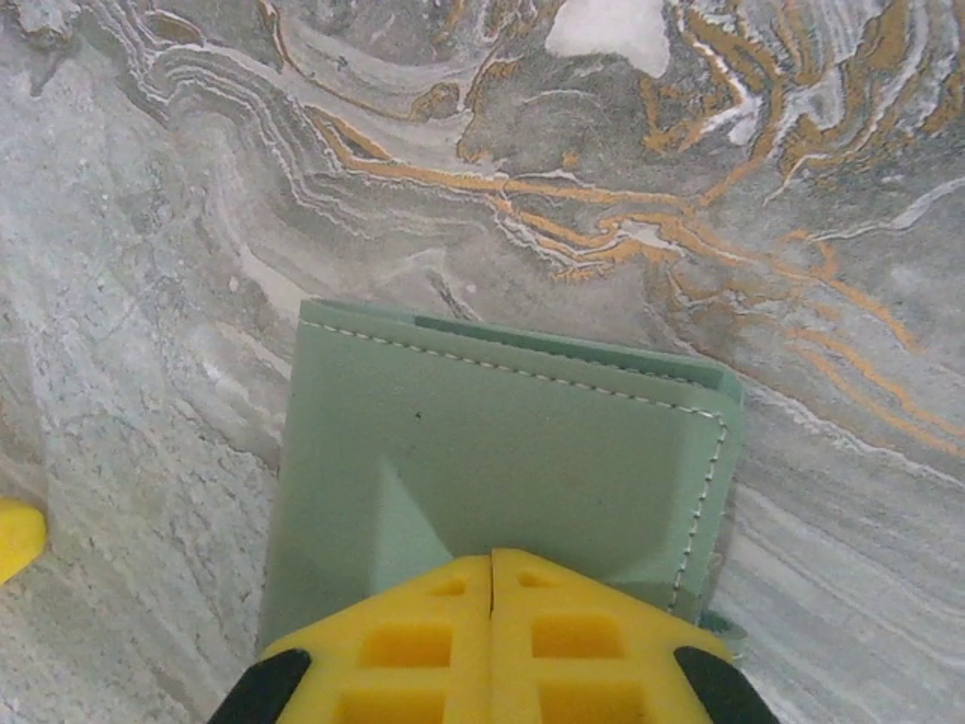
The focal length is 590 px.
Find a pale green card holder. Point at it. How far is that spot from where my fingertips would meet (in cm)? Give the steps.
Where the fingertips would meet: pixel (491, 585), depth ~ 9.3 cm
Pale green card holder: pixel (444, 438), depth ~ 9.1 cm
Forward = object depth - fingertip depth = 9.1 - 9.3 = -0.2 cm
Right of the fingertips ~ -0.7 cm
Down from the fingertips ~ -2.4 cm
Straight-line distance = sqrt(forward**2 + right**2 + down**2) = sqrt((-0.2)**2 + (-0.7)**2 + (-2.4)**2) = 2.5 cm
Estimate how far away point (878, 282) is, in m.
0.090
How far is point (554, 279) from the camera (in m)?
0.105
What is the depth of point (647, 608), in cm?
7.2
